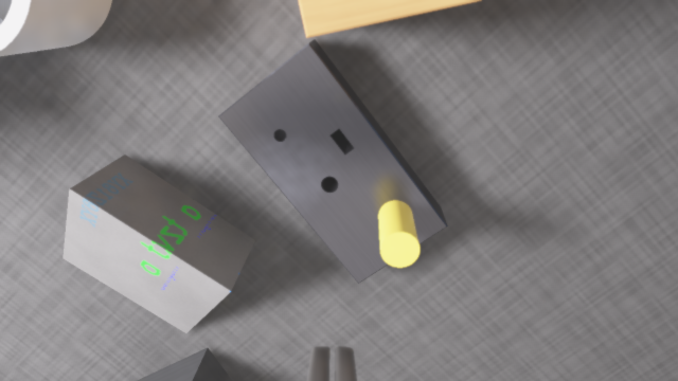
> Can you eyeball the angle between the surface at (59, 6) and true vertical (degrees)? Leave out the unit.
0
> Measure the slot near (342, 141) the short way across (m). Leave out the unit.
0.004
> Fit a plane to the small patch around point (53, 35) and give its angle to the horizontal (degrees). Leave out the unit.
90
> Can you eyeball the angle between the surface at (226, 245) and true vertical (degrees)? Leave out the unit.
0
